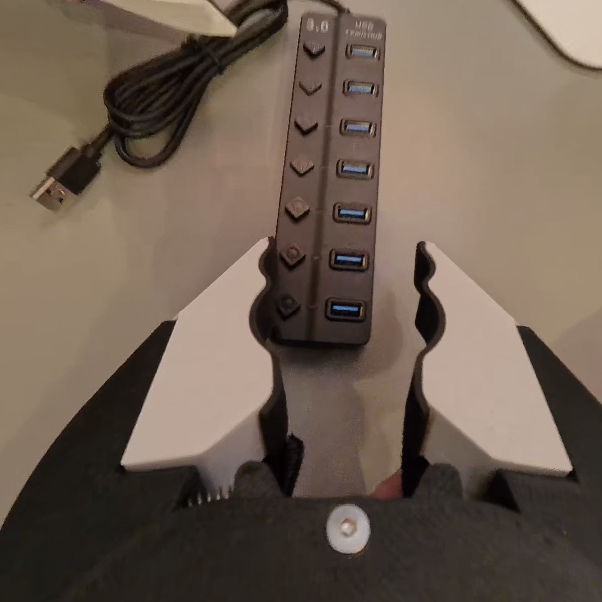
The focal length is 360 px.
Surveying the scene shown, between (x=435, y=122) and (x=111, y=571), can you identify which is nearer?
(x=111, y=571)

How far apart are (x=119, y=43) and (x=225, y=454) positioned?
0.236m

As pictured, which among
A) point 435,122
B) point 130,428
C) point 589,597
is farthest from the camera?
point 435,122

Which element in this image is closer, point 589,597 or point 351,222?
point 589,597

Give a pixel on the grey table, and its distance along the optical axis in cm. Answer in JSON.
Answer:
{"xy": [522, 222], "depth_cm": 17.7}

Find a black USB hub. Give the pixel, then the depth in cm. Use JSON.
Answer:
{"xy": [330, 175], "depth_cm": 16.5}

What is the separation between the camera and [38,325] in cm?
18.3

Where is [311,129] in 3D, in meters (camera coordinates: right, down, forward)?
(0.006, -0.083, 0.170)

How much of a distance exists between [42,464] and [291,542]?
45 mm

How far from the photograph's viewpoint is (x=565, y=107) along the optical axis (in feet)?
0.610

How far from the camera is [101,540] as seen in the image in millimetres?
58

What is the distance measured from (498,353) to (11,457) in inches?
7.72

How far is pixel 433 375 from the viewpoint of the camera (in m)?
0.075

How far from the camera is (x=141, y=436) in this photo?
0.233 ft

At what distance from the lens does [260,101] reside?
19.7cm

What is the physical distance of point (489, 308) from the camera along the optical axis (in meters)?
0.092

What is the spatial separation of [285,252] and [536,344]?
4.13 inches

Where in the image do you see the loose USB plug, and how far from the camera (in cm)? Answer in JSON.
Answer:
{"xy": [59, 184], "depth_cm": 18.1}

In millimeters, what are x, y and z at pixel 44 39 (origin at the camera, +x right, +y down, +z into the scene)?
(-137, -145, 210)

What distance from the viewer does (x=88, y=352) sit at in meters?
0.180
